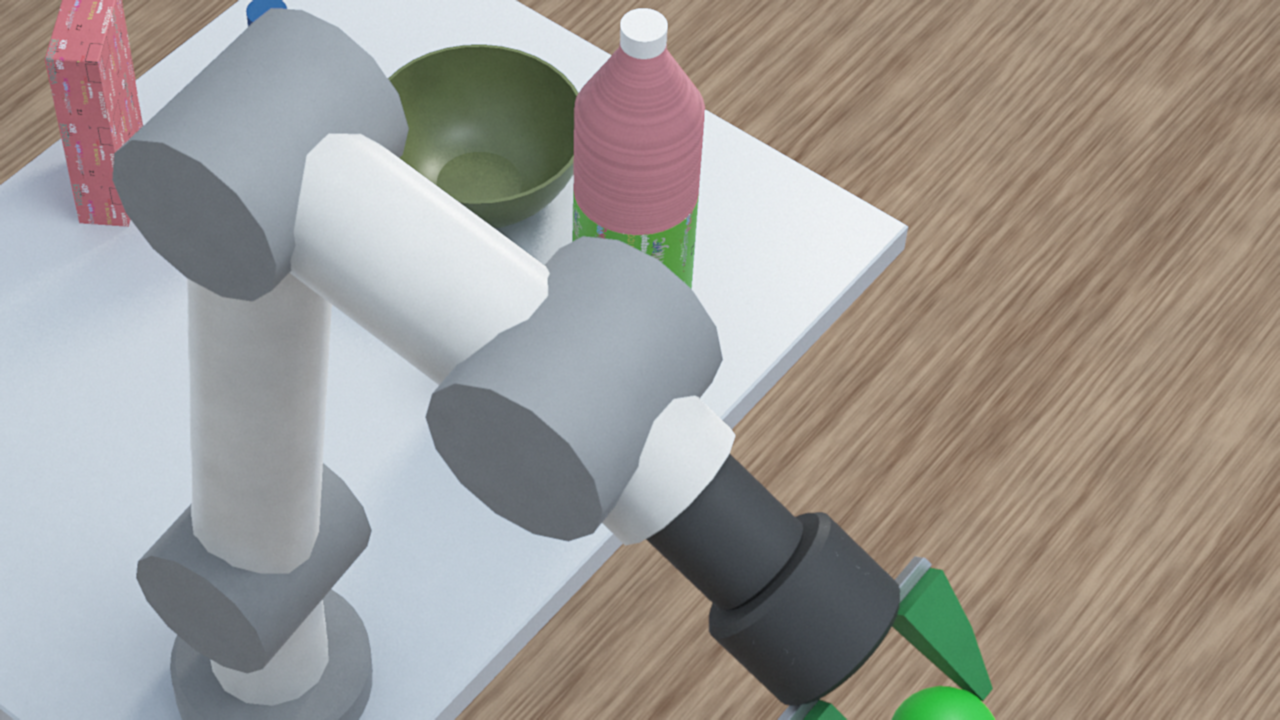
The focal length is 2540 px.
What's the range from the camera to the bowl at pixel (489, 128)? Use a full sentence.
The distance from the camera to the bowl at pixel (489, 128) is 6.5 ft.
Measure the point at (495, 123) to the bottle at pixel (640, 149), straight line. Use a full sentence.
Measured in 3D, the distance from the point at (495, 123) to the bottle at pixel (640, 149) is 1.1 ft.
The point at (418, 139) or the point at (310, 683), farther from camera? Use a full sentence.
Measured from the camera, the farther of the point at (418, 139) and the point at (310, 683) is the point at (418, 139).
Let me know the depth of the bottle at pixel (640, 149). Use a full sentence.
The depth of the bottle at pixel (640, 149) is 5.5 ft.
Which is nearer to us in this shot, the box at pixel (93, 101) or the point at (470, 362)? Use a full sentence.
Measured from the camera, the closer of the box at pixel (93, 101) and the point at (470, 362) is the point at (470, 362).
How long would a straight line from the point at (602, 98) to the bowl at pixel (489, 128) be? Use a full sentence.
Taking depth into account, the point at (602, 98) and the bowl at pixel (489, 128) are 1.1 ft apart.
